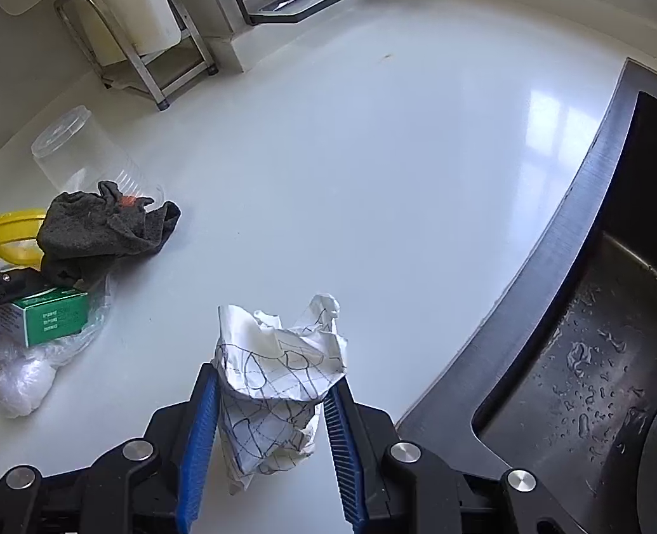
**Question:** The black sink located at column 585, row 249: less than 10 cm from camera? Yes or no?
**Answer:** No.

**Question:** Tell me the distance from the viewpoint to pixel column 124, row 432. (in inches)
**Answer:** 6.9 in.

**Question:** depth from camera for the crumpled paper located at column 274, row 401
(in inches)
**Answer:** 4.2 in.

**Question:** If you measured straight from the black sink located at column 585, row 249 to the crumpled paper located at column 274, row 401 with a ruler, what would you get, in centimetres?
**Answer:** 19.2 cm.

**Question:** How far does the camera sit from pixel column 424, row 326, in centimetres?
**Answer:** 18.1 cm.

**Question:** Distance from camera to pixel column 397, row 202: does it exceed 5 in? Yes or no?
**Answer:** Yes.

